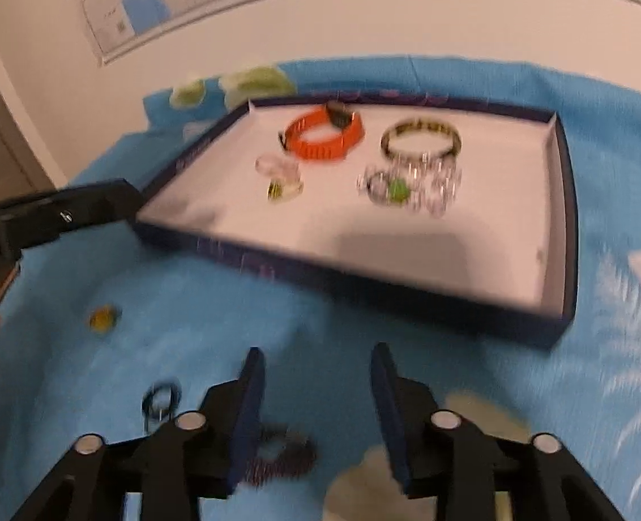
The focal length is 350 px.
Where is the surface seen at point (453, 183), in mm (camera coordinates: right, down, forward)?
(87, -51, 213)

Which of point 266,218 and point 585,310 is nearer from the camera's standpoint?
point 585,310

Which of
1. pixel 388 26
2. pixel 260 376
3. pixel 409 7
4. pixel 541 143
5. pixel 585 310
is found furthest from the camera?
pixel 388 26

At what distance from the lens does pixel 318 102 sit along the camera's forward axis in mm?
301

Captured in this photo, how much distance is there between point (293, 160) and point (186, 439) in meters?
0.241

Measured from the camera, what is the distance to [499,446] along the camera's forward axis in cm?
7.0

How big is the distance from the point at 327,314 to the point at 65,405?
17.9cm

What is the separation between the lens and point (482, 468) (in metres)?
0.058

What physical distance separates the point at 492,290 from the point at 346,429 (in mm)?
96

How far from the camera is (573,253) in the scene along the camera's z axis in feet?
0.412

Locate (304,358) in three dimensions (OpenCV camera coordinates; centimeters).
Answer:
(-0.7, 4.6, 15.8)

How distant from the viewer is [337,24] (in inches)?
12.32

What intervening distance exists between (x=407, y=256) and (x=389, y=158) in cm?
9.3

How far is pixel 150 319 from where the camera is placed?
7.80 inches

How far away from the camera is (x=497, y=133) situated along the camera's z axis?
0.235 meters

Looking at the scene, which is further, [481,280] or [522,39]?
[522,39]

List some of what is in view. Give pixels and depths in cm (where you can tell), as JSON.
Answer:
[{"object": "green-stone ring", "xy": [393, 189]}, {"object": "black ring", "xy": [160, 397]}, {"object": "yellow charm", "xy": [103, 317], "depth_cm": 19.9}, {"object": "dark bead bracelet", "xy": [282, 453]}, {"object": "clear bead bracelet", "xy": [433, 187]}, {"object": "mottled bangle", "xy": [421, 139]}]

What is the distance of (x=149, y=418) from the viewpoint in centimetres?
15.0
